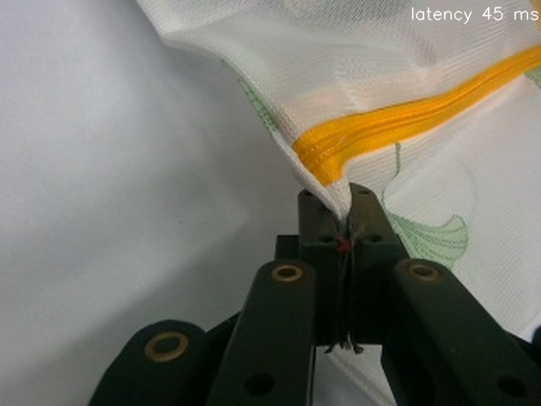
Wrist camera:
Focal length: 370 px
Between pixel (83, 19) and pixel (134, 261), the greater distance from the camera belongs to pixel (83, 19).
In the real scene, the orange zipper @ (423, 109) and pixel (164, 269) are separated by 128 mm, point to point.
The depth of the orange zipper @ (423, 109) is 162 mm.
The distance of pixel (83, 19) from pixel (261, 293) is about 131 mm.
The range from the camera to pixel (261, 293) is 66 mm.
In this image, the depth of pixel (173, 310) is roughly 112 mm.
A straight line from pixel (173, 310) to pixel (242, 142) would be 56 mm long.
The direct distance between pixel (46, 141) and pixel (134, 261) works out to 48 mm.
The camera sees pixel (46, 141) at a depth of 122 mm.
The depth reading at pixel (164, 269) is 115 mm.
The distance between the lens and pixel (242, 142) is 120 mm.
